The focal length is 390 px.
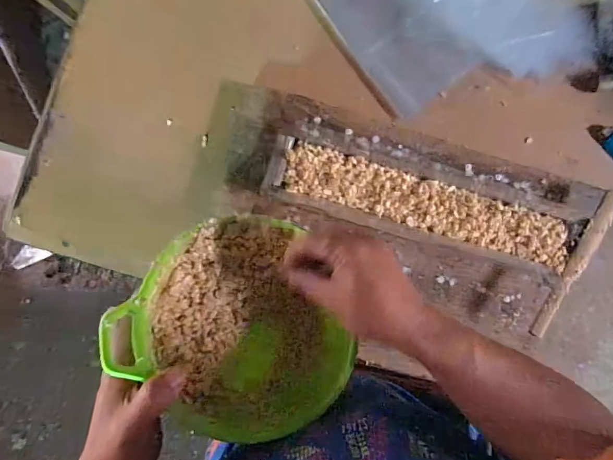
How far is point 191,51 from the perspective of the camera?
631 mm

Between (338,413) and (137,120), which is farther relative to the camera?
(137,120)

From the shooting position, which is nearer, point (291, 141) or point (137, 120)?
point (291, 141)

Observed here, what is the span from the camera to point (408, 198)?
0.490 meters

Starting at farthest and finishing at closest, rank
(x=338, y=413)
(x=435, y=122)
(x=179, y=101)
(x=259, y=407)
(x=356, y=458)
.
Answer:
(x=179, y=101), (x=435, y=122), (x=259, y=407), (x=338, y=413), (x=356, y=458)

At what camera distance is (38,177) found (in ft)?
1.796

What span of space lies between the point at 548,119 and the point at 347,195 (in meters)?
0.350

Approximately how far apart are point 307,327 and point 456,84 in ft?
1.347

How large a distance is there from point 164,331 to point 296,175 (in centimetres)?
23.0

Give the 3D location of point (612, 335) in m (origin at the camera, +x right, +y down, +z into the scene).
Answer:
(0.429, 0.148, 0.523)

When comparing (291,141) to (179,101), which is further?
(179,101)

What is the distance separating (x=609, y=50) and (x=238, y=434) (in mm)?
725

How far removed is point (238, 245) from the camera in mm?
413

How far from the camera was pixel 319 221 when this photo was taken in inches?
20.21

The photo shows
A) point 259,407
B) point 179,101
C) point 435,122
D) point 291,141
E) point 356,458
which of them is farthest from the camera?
point 179,101

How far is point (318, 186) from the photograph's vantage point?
0.488 metres

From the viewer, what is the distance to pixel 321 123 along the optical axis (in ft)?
1.766

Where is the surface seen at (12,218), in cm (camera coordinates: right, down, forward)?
(-37.8, -1.4, 53.7)

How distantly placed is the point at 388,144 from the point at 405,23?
190 mm

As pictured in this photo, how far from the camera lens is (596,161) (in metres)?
0.576

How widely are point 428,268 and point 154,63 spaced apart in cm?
50.8

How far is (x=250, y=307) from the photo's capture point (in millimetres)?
448

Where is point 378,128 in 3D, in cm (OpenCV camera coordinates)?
(10.1, -14.2, 54.5)
